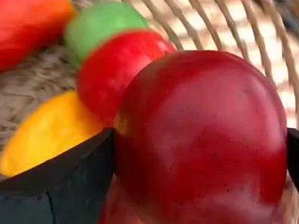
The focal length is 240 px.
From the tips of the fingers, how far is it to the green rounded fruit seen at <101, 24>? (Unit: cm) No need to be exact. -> 15 centimeters
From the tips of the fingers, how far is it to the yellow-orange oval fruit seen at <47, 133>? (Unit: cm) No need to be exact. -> 12 centimeters
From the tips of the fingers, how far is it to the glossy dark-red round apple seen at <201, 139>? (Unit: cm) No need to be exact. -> 3 centimeters
